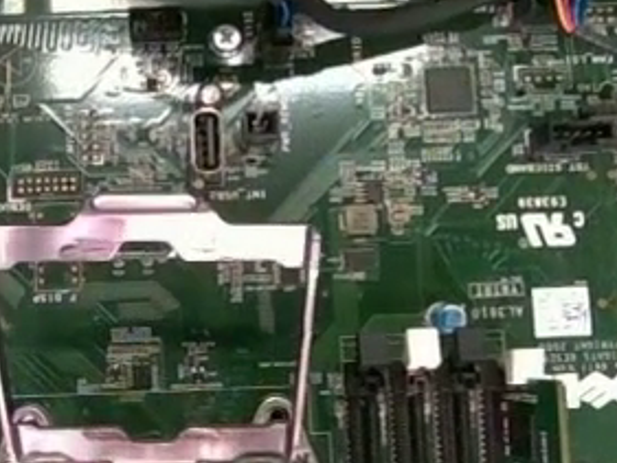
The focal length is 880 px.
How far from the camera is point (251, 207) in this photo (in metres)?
0.202

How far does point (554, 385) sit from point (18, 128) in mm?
127

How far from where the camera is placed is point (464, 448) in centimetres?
19.6

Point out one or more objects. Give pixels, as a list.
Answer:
- cpu cover (146, 240)

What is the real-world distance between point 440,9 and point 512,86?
0.026 metres

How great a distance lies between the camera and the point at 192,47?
8.09 inches

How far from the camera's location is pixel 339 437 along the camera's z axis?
0.197 meters

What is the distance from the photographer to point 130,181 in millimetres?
198

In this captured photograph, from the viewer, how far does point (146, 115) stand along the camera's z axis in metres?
0.201

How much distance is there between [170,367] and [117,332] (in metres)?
0.014

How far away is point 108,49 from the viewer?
202 mm

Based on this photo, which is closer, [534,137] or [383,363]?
[383,363]

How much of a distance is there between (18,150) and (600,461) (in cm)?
15.1

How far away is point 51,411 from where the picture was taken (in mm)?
188

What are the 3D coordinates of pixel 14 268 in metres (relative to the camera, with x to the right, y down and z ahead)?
(-0.067, 0.008, 0.191)

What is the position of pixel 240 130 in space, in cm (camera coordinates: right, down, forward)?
(-1.6, -2.3, 20.0)
